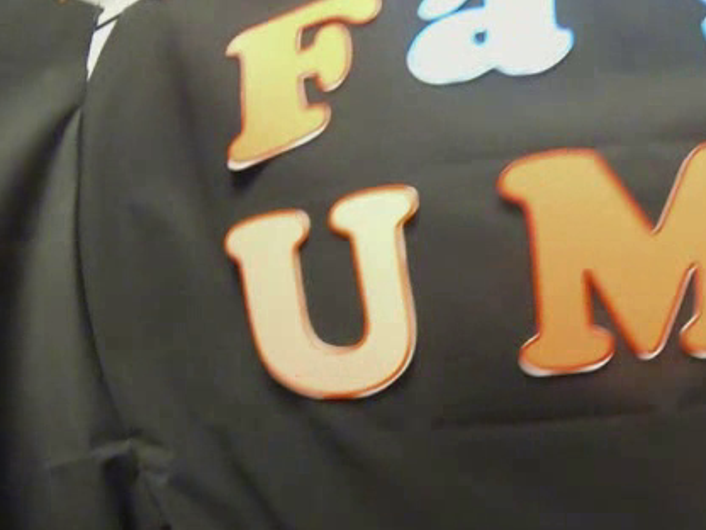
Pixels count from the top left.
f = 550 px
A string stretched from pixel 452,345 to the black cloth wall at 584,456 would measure 25.0 centimeters.
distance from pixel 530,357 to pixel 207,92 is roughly 76.6 centimeters
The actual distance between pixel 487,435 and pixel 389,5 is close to 76.8 centimeters.
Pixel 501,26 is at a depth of 71.9 centimeters.
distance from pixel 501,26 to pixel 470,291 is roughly 44.8 centimeters
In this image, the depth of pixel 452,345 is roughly 71.9 centimeters.
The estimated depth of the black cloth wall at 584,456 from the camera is 63.8 centimeters.
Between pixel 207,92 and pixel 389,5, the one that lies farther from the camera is pixel 207,92.
